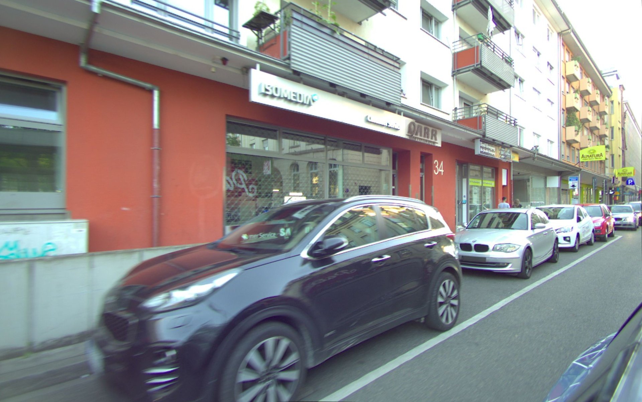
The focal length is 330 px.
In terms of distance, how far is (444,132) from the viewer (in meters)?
12.6

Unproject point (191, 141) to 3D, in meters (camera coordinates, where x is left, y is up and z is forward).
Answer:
(2.54, 1.09, 6.75)

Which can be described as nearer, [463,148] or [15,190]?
[15,190]

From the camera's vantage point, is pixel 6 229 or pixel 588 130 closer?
pixel 6 229

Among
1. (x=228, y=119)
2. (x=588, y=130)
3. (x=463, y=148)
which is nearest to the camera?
(x=228, y=119)

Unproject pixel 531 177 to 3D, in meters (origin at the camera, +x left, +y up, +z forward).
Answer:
(-17.20, 1.55, 26.61)

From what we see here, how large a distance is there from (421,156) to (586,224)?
593 centimetres

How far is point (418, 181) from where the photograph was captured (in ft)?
41.3

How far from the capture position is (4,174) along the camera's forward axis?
5024 millimetres

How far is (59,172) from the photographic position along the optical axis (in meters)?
5.43

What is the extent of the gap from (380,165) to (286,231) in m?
8.03

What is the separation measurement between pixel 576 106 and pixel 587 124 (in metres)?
7.44

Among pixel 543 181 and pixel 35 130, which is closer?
pixel 35 130

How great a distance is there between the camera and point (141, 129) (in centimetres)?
614

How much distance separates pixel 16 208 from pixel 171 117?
280cm

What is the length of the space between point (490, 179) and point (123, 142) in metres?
17.2

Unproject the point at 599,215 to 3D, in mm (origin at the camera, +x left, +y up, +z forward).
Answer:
(-11475, -698, 13480)

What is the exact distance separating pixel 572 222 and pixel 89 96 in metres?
13.1

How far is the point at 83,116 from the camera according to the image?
5564mm

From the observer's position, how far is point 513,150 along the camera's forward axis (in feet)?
52.2

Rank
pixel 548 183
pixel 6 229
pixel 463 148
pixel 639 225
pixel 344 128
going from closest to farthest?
pixel 6 229
pixel 344 128
pixel 463 148
pixel 639 225
pixel 548 183

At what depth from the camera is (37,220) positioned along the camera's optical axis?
484 cm

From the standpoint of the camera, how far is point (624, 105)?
53.6m
